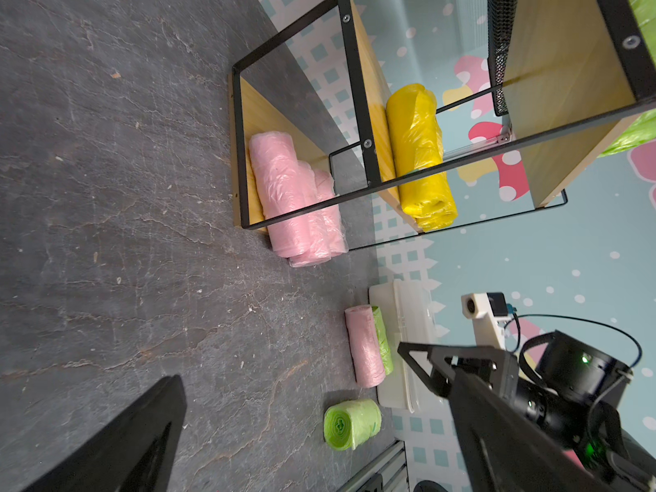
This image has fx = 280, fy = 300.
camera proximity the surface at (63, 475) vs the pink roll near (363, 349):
the surface at (63, 475)
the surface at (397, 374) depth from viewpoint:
60.7 cm
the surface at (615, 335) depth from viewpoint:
62.0 cm
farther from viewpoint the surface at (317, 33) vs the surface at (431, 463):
the surface at (431, 463)
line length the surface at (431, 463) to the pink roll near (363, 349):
40.2 cm
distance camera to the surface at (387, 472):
57.5 cm
